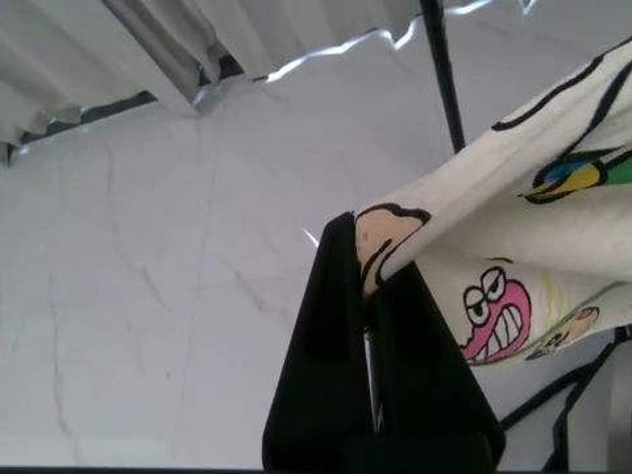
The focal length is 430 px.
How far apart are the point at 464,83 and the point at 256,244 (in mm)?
808

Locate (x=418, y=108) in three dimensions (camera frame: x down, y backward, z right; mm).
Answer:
(-400, -1336, 317)

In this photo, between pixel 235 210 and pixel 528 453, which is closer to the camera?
pixel 528 453

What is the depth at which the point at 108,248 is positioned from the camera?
159.5cm

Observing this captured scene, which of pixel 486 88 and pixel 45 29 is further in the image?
pixel 45 29

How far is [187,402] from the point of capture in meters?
1.23

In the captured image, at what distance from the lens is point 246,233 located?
1.39 meters

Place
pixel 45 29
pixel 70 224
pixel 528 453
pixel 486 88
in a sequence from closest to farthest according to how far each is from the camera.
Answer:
1. pixel 528 453
2. pixel 486 88
3. pixel 45 29
4. pixel 70 224

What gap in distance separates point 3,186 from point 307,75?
154.1cm

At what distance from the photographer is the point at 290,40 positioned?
1.52 meters

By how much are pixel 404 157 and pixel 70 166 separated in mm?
1463

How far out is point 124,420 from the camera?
1.28 meters

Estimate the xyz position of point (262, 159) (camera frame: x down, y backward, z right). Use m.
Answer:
(-0.266, -1.487, -0.184)

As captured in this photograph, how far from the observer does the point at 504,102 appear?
1230mm

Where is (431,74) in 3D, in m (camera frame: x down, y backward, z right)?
(-0.519, -1.367, 0.367)

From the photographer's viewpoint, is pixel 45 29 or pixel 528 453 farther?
pixel 45 29

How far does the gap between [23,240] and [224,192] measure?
3.202 feet

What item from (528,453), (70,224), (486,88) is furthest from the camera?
(70,224)

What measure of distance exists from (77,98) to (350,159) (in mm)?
1227

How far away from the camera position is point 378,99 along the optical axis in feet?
4.62

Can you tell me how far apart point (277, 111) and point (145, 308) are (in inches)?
32.28

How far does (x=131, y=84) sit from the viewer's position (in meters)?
1.72

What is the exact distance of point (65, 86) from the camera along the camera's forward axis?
1716mm
